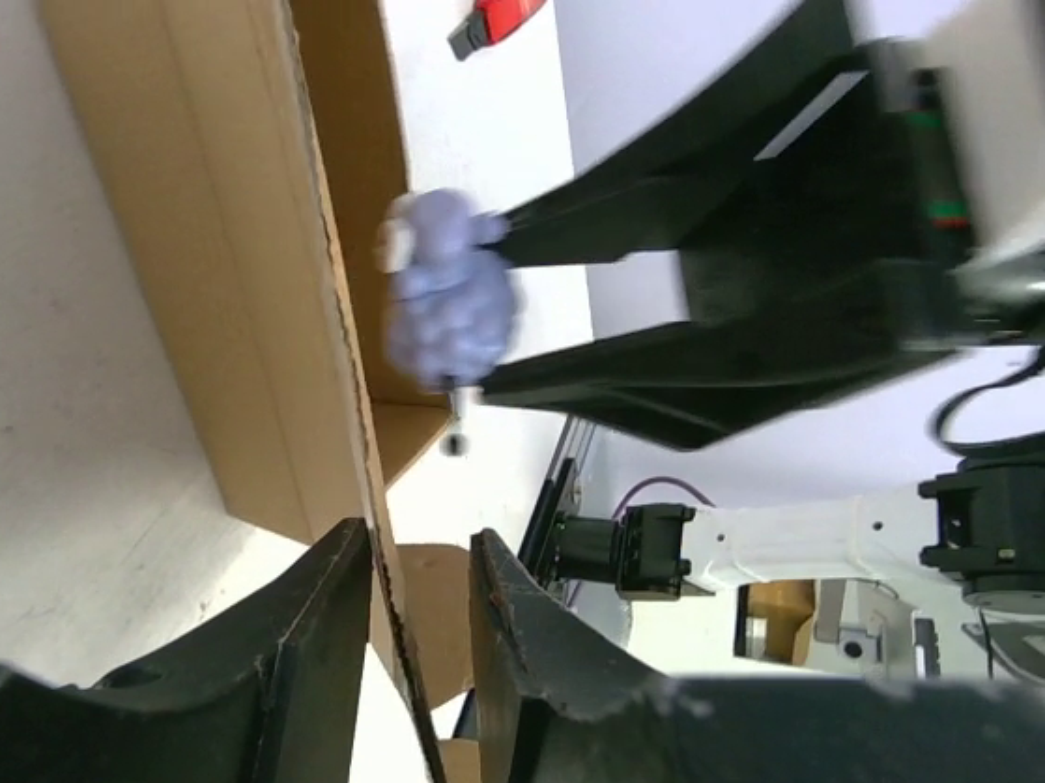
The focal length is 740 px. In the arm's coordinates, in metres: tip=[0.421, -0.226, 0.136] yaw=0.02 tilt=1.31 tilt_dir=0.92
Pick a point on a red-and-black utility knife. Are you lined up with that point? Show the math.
Red-and-black utility knife: at (477, 28)
Where the gripper would land if it went straight down: (13, 509)
Gap right in the image ≈ 0.314 m
Gap up in the image ≈ 0.284 m
Image right, in the arm's axes = (cos(yaw), sin(yaw)) = (cos(0.02), sin(0.02)) = (1.000, 0.020)
Image up, in the arm's axes = (-sin(yaw), cos(yaw)) = (-0.020, 1.000)
Move = gap right × image right + gap up × image up = 0.314 × (1.000, 0.020) + 0.284 × (-0.020, 1.000) = (0.308, 0.290) m
Target = tip + move = (0.421, -0.226) + (0.308, 0.290) = (0.729, 0.064) m
Length of the move = √(0.308² + 0.290²) = 0.423 m
Lined up (within 0.02 m)? 0.423 ≥ 0.02, so no
